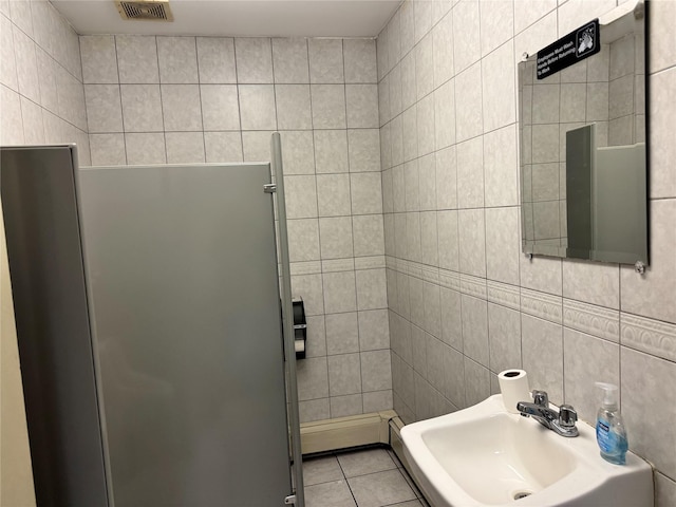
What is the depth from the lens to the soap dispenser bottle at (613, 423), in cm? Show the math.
Edges: (605, 382), (614, 464)
Physical span parallel to the image plane ≈ 19.3 cm
Span in the image = √((614 - 605)² + (464 - 382)²) = 82 px
Focal length ≈ 450 px
Distance = focal length × physical span / span in the image = 450 × 19.3 / 82 = 105.9 cm
